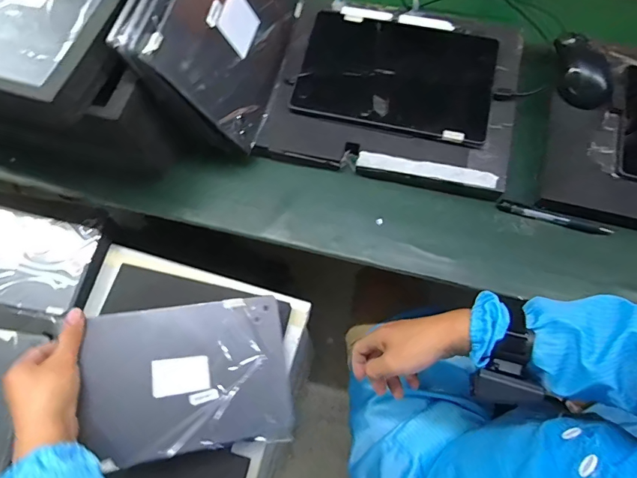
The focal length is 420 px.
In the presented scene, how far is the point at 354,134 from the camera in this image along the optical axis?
53.4 cm

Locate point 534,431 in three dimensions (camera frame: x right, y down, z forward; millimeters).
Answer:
(222, 198, 429)

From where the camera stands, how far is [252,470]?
539 mm

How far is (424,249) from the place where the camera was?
509 millimetres

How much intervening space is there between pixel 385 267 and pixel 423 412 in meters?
0.226

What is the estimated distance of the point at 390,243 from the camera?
51.4cm

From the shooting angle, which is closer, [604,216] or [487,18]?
[604,216]

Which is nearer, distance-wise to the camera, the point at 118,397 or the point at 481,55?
the point at 118,397

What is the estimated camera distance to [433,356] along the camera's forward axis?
1.488ft

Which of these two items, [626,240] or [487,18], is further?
[487,18]

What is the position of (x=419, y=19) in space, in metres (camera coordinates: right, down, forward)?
(0.139, -0.302, 0.577)

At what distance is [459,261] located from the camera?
1.649 ft

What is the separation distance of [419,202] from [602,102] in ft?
0.874

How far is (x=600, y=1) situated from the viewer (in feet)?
2.081

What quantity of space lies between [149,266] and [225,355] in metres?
0.207

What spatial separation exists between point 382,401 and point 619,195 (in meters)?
0.403

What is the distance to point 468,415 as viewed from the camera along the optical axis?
564mm

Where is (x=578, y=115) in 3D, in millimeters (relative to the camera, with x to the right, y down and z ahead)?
(328, -157, 529)

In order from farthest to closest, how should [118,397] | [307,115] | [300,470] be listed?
1. [300,470]
2. [307,115]
3. [118,397]

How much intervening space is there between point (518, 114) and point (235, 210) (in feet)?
1.255

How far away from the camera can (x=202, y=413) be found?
495 millimetres

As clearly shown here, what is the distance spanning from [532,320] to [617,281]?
13.5cm

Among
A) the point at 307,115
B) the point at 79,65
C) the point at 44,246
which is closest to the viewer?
the point at 79,65
